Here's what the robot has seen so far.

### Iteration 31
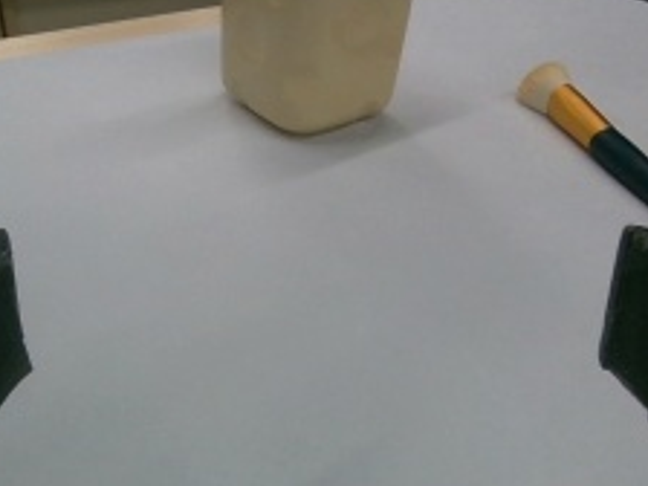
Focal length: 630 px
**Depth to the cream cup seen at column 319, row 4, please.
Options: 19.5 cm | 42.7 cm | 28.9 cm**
28.9 cm


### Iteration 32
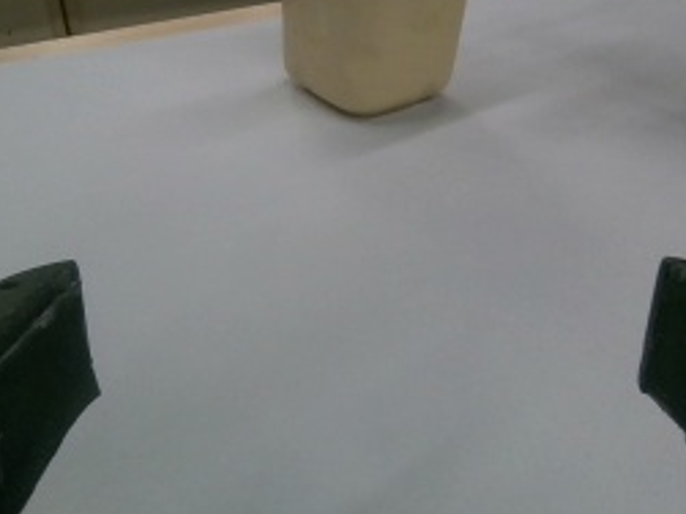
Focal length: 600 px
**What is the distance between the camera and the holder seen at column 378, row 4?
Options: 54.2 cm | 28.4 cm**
28.4 cm

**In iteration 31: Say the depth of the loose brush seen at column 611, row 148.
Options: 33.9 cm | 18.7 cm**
33.9 cm

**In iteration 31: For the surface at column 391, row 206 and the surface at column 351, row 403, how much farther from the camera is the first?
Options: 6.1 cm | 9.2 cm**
9.2 cm

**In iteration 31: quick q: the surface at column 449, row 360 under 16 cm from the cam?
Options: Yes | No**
No

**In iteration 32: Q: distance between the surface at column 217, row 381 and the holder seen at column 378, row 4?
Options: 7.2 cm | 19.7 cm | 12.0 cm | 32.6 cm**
19.7 cm

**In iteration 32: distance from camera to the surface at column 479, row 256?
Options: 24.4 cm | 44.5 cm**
24.4 cm

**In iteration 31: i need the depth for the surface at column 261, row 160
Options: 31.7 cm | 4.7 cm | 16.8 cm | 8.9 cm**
31.7 cm

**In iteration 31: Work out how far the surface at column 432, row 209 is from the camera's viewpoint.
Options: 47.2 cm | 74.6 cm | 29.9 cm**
29.9 cm

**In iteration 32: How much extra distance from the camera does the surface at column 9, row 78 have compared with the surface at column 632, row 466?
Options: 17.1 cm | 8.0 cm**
17.1 cm

